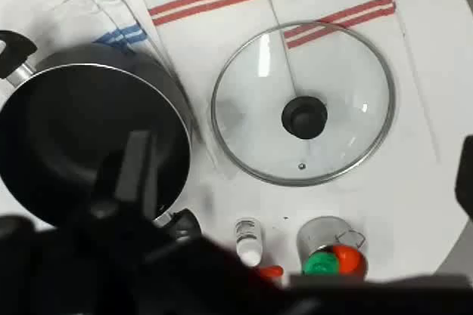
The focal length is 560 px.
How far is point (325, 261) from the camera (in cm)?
79.5
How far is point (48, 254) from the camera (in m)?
0.11
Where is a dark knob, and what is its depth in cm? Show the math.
Position in the image: (306, 110)
Opposite edges: (285, 106), (324, 126)
Size in the image = sqrt((324 - 285)^2 + (126 - 106)^2) = 44 px
Real size: about 5.6 cm
Distance = focal length * real size / size in the image = 560 * 5.6 / 44 = 71.3 cm
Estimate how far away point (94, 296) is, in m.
0.11
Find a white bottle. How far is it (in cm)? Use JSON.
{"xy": [248, 231], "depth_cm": 82.5}
